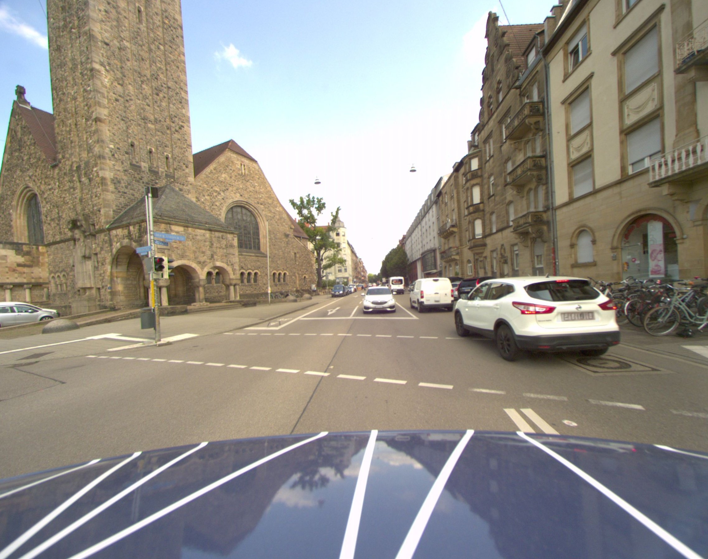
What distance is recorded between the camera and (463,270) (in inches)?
1411

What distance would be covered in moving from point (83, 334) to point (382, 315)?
47.2ft

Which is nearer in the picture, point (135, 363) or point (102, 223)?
point (135, 363)

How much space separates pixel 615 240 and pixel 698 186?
3740 millimetres

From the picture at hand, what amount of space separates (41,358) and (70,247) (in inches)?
845

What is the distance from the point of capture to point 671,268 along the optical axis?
10969 millimetres

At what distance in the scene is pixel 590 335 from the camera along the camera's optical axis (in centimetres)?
359

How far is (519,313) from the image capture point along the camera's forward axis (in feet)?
14.7

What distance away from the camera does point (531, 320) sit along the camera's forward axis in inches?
168

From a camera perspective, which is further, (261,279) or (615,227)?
(261,279)

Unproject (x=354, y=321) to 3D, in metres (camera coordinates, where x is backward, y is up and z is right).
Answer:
(-13.25, -1.99, 0.09)

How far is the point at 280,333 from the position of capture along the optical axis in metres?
11.7

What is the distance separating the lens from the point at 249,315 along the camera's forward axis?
1905 cm

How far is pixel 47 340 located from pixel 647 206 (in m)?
26.5

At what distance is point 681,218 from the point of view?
32.3 feet

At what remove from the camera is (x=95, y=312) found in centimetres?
2226

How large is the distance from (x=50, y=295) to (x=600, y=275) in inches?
1675

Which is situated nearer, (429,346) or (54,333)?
(429,346)

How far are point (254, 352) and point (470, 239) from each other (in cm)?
2790

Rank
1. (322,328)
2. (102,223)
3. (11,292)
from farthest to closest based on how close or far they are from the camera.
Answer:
1. (11,292)
2. (102,223)
3. (322,328)

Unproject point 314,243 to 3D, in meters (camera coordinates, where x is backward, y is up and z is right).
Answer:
(-69.04, 8.45, -9.11)

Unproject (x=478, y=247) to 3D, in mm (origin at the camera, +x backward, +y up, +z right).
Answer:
(-29111, 3287, 13171)

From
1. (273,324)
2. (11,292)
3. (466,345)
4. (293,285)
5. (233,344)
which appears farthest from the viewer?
(293,285)
